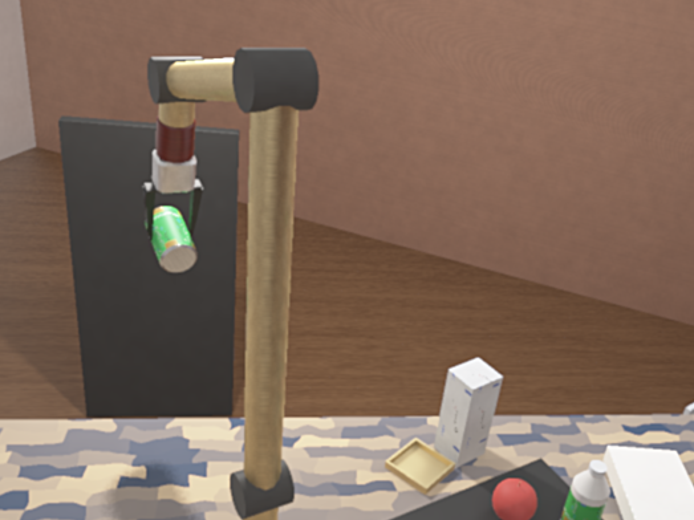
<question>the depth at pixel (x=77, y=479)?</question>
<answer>roughly 1.39 meters</answer>
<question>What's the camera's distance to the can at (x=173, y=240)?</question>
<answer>roughly 1.38 meters</answer>
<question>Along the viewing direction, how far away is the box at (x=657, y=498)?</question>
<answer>roughly 1.38 meters</answer>
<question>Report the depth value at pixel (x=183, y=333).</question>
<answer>roughly 2.70 meters</answer>
